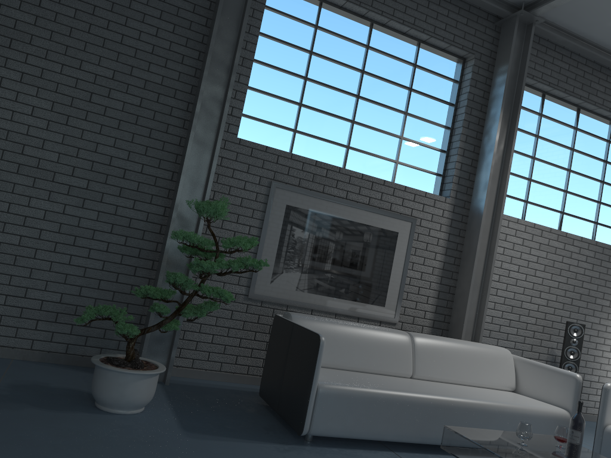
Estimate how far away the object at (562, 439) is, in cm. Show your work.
Endpoints: (562, 426), (559, 450)
Real size ≈ 14.2 cm
Apparent size = √((562 − 559)² + (450 − 426)²) = 24 px
Focal length ≈ 530 px
Depth = focal length × real size ÷ apparent size = 530 × 14.2 ÷ 24 = 313.6 cm
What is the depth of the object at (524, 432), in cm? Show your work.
Endpoints: (522, 421), (522, 446)
Real size ≈ 14.3 cm
Apparent size = 446 − 421 = 25 px
Depth = focal length × real size ÷ apparent size = 530 × 14.3 ÷ 25 = 303.2 cm
